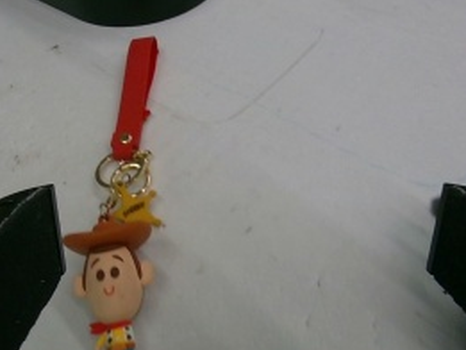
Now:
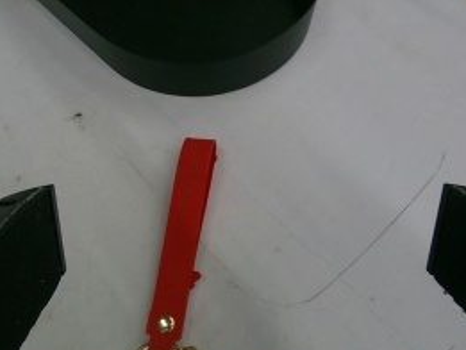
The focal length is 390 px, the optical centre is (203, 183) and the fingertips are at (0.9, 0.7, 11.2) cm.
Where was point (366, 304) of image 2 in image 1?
[275, 113]
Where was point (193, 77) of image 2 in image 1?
[137, 5]
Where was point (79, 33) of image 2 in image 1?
[53, 0]
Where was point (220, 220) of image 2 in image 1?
[164, 85]
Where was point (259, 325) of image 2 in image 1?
[197, 135]
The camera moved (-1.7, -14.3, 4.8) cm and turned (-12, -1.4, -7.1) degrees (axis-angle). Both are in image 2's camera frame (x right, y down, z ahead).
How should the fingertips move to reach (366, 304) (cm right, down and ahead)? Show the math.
In image 1: (275, 113)
Lens distortion: small
With the camera's turn undone = (275, 113) rotated by (12, 1.4, 7.1) degrees = (304, 35)
Parallax in y = 35 − 304 = -269 px
Pixels from centre = 35 − 183 = -148 px
Depth = (focal length × move down − pixels from centre × move ahead) / parallax = (390 × (-14.3) − (-148) × 4.8) / (-269) = (-5577 − (-710.4)) / (-269) = -4866.6 / (-269) = 18.1 cm
Right of the camera ≈ 7.7 cm
Down from the camera ≈ 5.7 cm
From the fingertips = (right, down, depth) − fingertips = (7.7, 5.7, 18.1) − (0.9, 0.7, 11.2) = (6.8, 5.0, 6.9) cm
If I closed now, would that point be between the fingertips? no
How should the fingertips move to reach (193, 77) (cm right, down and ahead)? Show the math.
In image 1: (137, 5)
Lens distortion: small
With the camera's turn undone = (137, 5) rotated by (12, 1.4, 7.1) degrees = (170, -112)
Parallax in y = -112 − 77 = -189 px
Pixels from centre = -112 − 183 = -295 px
Depth = (focal length × move down − pixels from centre × move ahead) / parallax = (390 × (-14.3) − (-295) × 4.8) / (-189) = (-5577 − (-1416)) / (-189) = -4161 / (-189) = 22.0 cm
Right of the camera = (x − centre x) × depth / focal length = (193 − 203) × 22.0 / 390 = -0.6 cm
Down from the camera = (y − centre y) × depth / focal length = (77 − 183) × 22.0 / 390 = -6.0 cm
From the fingertips = (right, down, depth) − fingertips = (-0.6, -6.0, 22.0) − (0.9, 0.7, 11.2) = (-1.5, -6.7, 10.8) cm
If I closed now, would that point be between the fingertips? no
